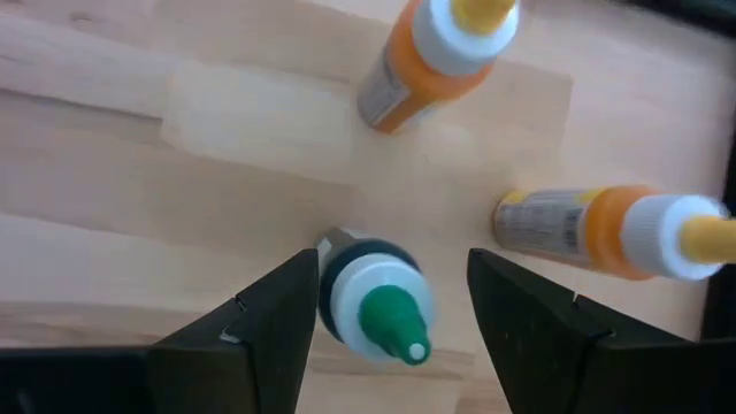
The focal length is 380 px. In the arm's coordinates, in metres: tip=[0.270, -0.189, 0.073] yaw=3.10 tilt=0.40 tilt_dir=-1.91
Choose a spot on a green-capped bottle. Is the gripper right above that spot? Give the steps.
Green-capped bottle: pixel (374, 301)
Where the gripper would land: (402, 268)
Error right in the picture ≈ -0.009 m
Error up in the picture ≈ -0.008 m
Picture right, in the arm's axes = (cos(yaw), sin(yaw)) = (cos(3.10), sin(3.10)) = (-0.999, 0.042)
Picture up, in the arm's axes = (-sin(yaw), cos(yaw)) = (-0.042, -0.999)
Move = error right · picture right + error up · picture up = -0.009 · (-0.999, 0.042) + (-0.008) · (-0.042, -0.999) = (0.009, 0.008) m
Target = tip + move = (0.270, -0.189) + (0.009, 0.008) = (0.279, -0.181) m
Length of the move = √(0.009² + 0.008²) = 0.012 m
Lined up (within 0.02 m)? 0.012 < 0.02, so yes
